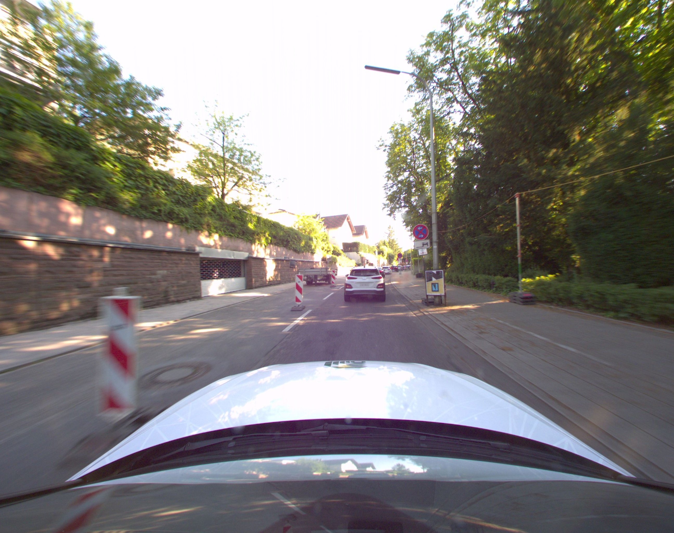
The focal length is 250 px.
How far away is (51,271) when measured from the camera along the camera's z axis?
6681 millimetres

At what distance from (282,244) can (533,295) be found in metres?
21.7

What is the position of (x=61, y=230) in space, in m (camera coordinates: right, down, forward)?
(-8.25, -0.99, 7.43)

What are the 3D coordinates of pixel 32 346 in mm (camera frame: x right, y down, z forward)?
(-6080, 1582, 4960)

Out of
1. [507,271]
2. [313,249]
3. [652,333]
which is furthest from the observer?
[313,249]

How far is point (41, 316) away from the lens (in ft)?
21.0

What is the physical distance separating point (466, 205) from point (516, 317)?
7.29 meters

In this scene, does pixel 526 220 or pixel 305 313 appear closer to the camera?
pixel 305 313

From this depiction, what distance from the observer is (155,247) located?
10756mm

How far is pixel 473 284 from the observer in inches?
512

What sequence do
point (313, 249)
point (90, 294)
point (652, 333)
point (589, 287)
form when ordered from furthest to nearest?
point (313, 249), point (90, 294), point (589, 287), point (652, 333)

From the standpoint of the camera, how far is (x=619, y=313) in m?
5.45

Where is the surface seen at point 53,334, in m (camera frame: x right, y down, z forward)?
(-6.78, 1.60, 5.93)

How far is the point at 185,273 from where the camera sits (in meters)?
11.6

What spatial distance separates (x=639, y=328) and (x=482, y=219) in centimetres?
739

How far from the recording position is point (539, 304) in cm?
757

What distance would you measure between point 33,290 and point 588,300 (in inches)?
580

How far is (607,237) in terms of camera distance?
637cm

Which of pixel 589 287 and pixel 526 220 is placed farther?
pixel 526 220

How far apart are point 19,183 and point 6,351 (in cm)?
480

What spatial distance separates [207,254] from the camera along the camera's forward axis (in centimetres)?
1369

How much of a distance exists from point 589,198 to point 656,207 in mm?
1275

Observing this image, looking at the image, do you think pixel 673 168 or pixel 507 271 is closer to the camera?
pixel 673 168
